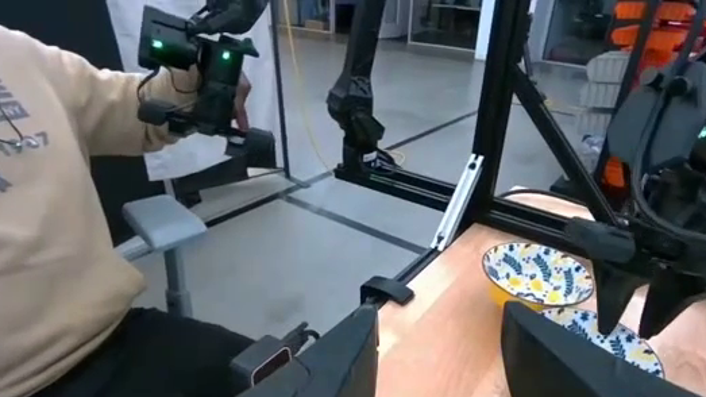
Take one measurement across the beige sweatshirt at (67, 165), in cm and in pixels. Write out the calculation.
Physical size ~ 45.4 cm
Endpoints: (67, 53), (67, 370)
Apparent size = 370 - 53 = 317 px
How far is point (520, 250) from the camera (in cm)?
54.7
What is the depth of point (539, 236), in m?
0.66
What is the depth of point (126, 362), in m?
0.62
